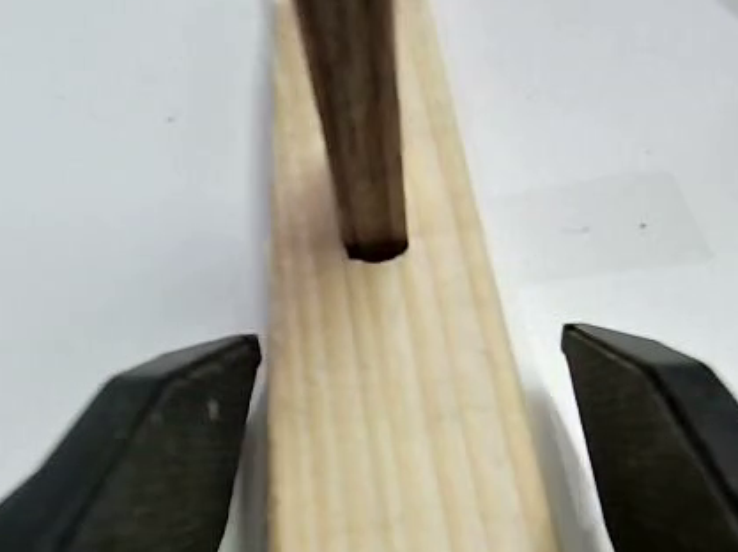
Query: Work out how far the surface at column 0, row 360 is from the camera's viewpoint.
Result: 11.8 cm.
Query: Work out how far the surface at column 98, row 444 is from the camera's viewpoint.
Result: 5.9 cm.
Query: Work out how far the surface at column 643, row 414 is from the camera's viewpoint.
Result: 7.0 cm.
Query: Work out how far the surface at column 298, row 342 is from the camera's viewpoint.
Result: 9.2 cm.
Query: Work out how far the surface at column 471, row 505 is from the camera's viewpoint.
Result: 7.4 cm.
